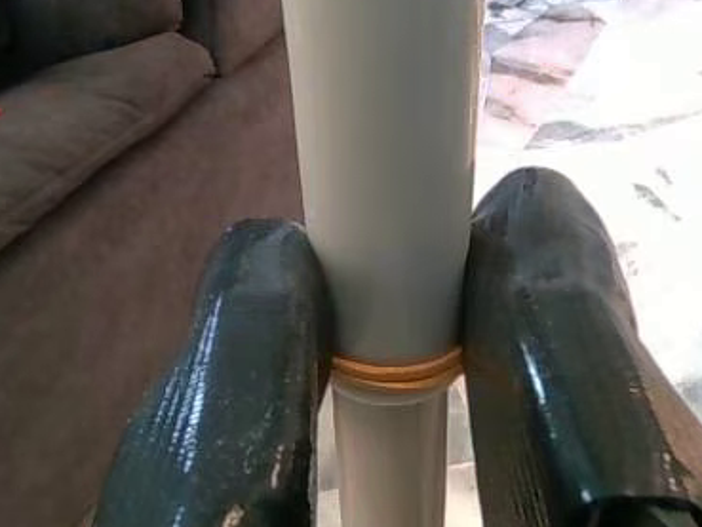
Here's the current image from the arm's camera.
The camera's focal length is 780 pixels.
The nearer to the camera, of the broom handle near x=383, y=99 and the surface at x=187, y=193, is the broom handle near x=383, y=99.
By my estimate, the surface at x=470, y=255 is 9.4 centimeters from the camera.
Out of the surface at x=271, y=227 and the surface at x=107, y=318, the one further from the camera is the surface at x=107, y=318.
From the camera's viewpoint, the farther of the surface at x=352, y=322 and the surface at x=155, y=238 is the surface at x=155, y=238.
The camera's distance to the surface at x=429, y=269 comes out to 9.0 centimeters.
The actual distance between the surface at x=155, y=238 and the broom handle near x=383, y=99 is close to 80.8 centimeters.
